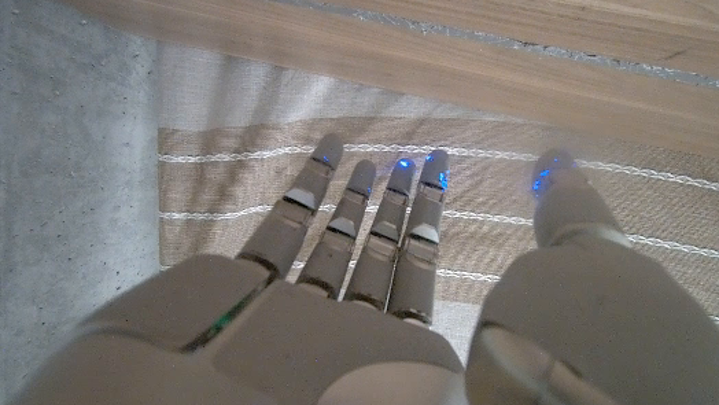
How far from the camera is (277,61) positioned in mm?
562

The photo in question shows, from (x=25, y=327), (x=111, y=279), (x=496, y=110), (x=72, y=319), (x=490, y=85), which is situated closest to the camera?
(x=490, y=85)

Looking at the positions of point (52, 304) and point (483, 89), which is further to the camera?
point (52, 304)

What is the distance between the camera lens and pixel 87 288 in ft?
2.185

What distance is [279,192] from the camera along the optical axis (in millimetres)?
630

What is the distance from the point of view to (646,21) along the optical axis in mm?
206

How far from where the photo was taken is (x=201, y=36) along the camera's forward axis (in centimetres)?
53.1

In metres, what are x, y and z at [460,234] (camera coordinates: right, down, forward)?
(0.187, 0.054, 0.547)

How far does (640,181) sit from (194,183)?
834 mm

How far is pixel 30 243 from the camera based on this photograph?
0.563 meters

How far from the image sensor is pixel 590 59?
0.276 m

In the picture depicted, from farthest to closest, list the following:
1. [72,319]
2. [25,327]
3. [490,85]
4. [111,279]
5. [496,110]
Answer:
1. [111,279]
2. [72,319]
3. [25,327]
4. [496,110]
5. [490,85]

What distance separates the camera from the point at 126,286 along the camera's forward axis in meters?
0.759

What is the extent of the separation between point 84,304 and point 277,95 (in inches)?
21.72

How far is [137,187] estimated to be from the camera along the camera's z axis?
744mm

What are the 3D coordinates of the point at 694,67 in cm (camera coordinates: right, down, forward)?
(28.4, -10.5, 24.1)

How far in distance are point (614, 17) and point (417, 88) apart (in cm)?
30.6

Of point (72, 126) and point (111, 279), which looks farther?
point (111, 279)

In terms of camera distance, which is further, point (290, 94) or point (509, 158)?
point (290, 94)

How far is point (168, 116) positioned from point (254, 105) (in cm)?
18.1

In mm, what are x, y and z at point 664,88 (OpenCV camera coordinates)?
(307, -106, 288)

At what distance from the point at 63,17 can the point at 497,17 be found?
667mm

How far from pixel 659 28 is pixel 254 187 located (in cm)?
60.1
